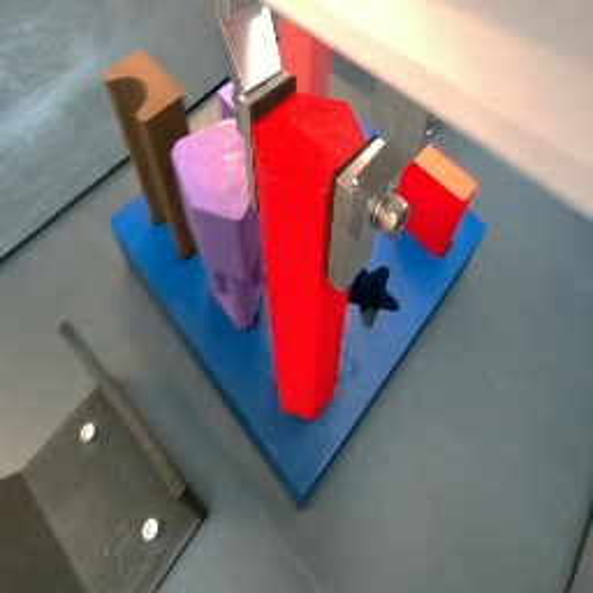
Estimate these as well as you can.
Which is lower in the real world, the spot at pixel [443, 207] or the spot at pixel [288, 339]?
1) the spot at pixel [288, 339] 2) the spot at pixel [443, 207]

2)

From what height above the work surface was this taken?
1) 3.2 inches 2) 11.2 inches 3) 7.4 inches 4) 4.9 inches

2)

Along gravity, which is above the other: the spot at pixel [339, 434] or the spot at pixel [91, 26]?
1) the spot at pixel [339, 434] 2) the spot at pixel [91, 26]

2)

